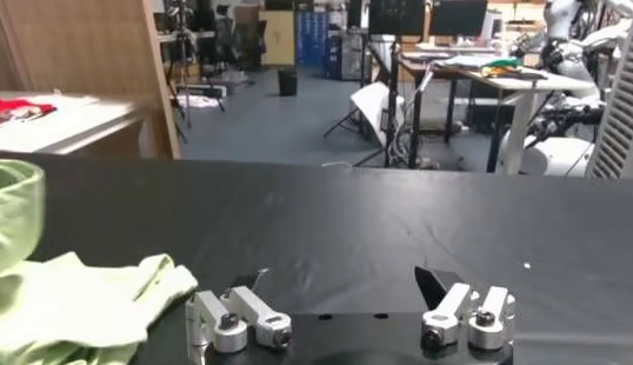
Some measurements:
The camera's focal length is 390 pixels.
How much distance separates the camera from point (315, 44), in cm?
In this image, the depth of point (315, 44) is roughly 734.9 cm.
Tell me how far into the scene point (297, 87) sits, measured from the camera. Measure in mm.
The distance from the camera to point (297, 87) is 5497 mm.
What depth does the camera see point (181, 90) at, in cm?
The depth of point (181, 90) is 507.3 cm.
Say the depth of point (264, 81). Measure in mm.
Point (264, 81) is at a depth of 6303 mm.
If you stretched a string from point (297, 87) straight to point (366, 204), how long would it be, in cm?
The segment joining point (297, 87) and point (366, 204) has a length of 516.4 cm.
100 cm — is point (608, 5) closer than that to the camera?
no
